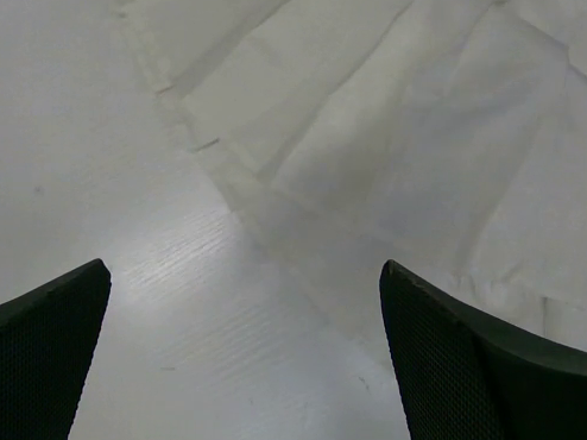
What distance is point (503, 81) from the camera at, in cm? Answer in a sentence.
Answer: I'd say 33.5 centimetres.
How far away does the spot at (414, 105) sit from the point where this was shot, in cm? Answer in a sentence.
Answer: The depth is 33.7 centimetres.
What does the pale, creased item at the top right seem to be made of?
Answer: Thin white fabric
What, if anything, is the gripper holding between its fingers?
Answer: The gripper isn't holding anything, as its fingers are open with a gap between them.
Which object has the greater depth, point (327, 382) or point (58, 333)? Answer in a sentence.
Answer: Point (327, 382) sits farther back.
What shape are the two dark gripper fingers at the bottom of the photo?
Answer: They are wedge-like, each narrowing to a rounded tip.
